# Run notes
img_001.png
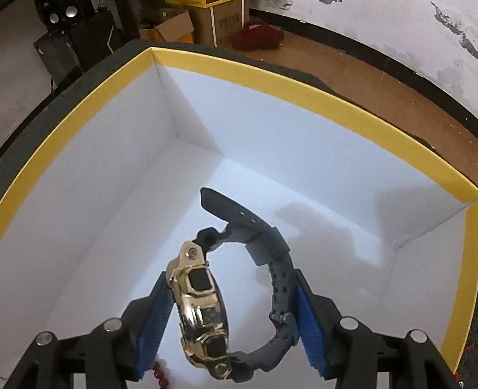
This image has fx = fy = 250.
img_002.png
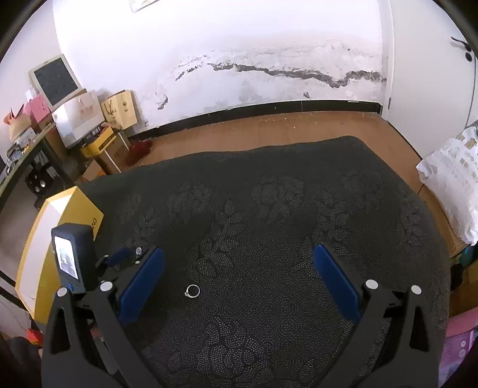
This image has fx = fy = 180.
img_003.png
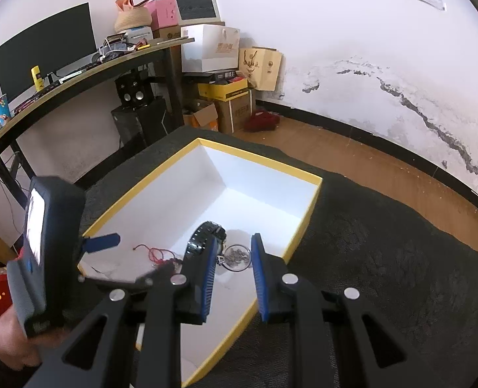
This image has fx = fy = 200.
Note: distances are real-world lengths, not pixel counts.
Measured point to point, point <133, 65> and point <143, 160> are 18.9 in apart.
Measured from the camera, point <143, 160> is 20.5 in away.
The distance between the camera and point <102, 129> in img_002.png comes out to 44.1 in.
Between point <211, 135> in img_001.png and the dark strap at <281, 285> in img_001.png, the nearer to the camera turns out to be the dark strap at <281, 285> in img_001.png.
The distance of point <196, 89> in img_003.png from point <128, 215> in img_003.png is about 51.6 in.
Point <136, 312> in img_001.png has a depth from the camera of 3.0 in.
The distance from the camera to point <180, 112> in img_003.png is 38.4 in.
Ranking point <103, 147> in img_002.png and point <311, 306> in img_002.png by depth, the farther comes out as point <103, 147> in img_002.png.
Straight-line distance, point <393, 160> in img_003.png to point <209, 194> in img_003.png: 57.6 in.
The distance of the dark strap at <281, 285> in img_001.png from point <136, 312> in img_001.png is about 2.3 in.
